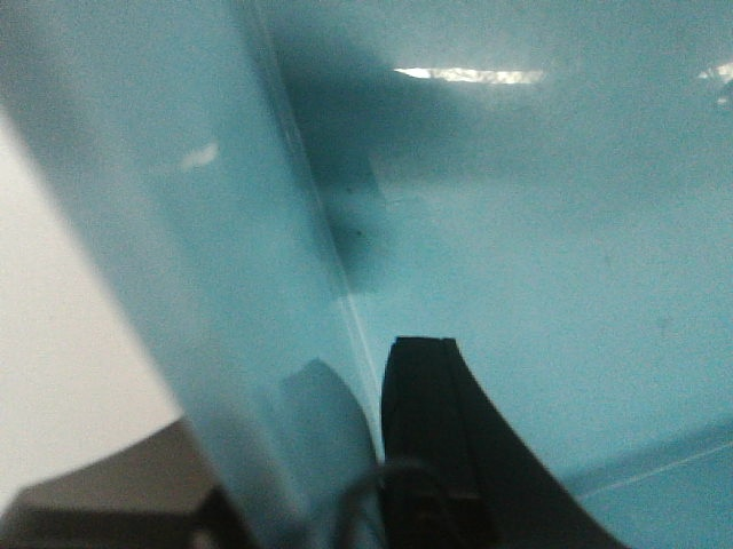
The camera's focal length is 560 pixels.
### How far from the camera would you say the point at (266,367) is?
Roughly 0.106 m.

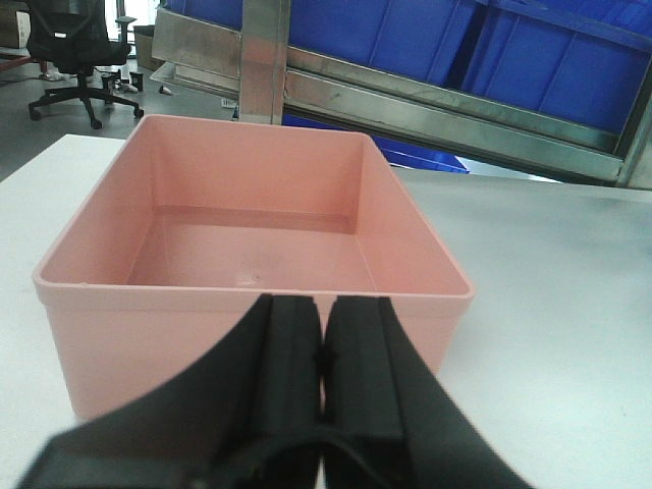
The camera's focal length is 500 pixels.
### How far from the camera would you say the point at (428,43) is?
Roughly 0.735 m.

